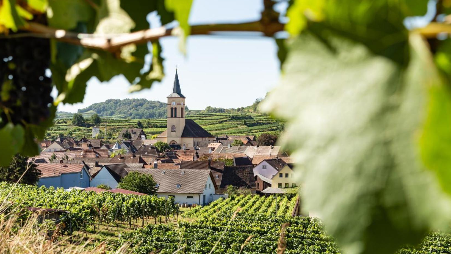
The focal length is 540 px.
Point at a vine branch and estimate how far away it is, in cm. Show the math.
Position in the image: (148, 33)
Edge pixels: (27, 29), (282, 27)
Apparent span = √((282 − 27)² + (29 − 27)²) = 255 px
Actual span ≈ 36.9 cm
Depth = focal length × actual span ÷ apparent span = 540 × 36.9 ÷ 255 = 78.1 cm
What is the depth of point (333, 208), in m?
0.763
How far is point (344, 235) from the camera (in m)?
0.764
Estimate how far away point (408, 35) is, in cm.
76.1
